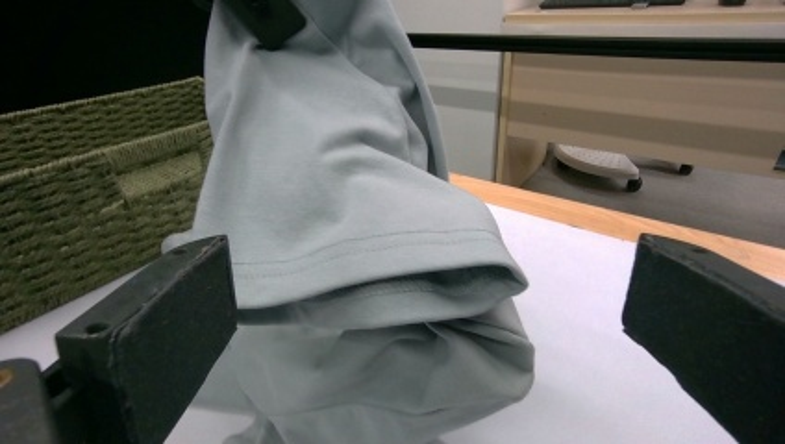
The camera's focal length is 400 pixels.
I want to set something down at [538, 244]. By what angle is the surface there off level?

0 degrees

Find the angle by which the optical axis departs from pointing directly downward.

60 degrees

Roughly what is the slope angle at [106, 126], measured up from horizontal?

90 degrees

